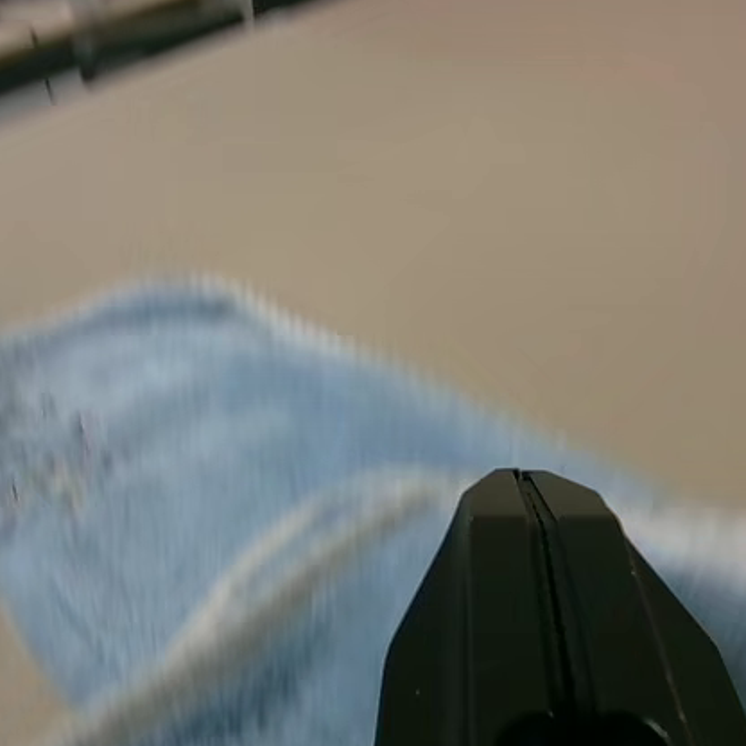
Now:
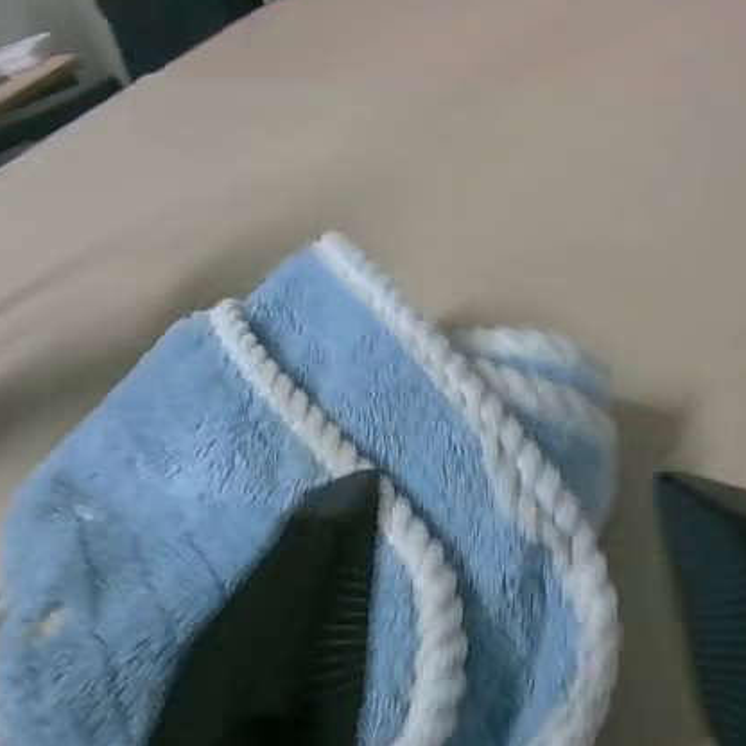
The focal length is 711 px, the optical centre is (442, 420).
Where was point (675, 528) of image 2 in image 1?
on the gripper
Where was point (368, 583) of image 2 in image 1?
on the gripper
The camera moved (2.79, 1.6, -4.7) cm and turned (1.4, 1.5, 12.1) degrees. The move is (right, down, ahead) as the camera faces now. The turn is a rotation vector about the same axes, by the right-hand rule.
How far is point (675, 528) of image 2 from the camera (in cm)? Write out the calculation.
In image 1: it moves with the camera, so can't triangulate
Estimated depth ≈ 9.6 cm
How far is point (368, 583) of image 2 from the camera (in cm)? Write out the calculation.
In image 1: it moves with the camera, so can't triangulate
Estimated depth ≈ 8.5 cm
